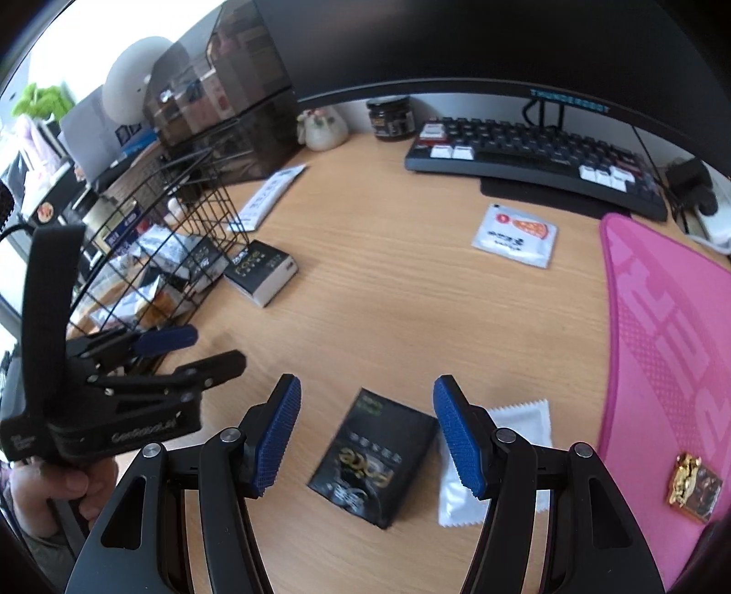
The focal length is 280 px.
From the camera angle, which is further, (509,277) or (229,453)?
(509,277)

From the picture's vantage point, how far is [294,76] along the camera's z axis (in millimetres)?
219

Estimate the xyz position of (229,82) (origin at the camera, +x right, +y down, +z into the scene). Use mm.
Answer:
(-184, -307, 260)

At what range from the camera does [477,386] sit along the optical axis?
149 mm

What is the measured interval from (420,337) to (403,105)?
33.2cm

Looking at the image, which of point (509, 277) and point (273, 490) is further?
point (509, 277)

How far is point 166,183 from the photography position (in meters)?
0.39

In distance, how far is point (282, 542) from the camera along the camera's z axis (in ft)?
0.39

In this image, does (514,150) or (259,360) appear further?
(514,150)

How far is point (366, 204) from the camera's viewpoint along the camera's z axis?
0.902 ft

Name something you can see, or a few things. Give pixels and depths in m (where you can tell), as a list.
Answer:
- pink mat (667,347)
- white sachet (525,425): 0.125 m
- keyboard (535,160): 0.220 m

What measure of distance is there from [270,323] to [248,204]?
0.21 metres

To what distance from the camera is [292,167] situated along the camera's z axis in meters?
0.39

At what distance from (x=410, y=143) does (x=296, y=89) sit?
177mm

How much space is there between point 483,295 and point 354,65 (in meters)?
0.24

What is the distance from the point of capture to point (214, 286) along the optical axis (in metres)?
0.27

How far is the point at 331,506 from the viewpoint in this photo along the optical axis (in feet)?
0.42

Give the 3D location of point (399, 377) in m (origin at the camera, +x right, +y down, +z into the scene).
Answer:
(0.021, 0.042, 0.165)
